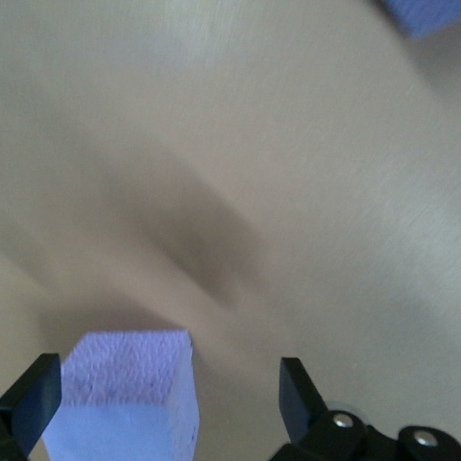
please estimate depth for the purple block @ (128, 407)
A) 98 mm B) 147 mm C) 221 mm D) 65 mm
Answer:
B) 147 mm
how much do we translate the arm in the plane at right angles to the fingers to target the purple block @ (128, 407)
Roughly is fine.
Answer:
16 mm left; 5 mm down
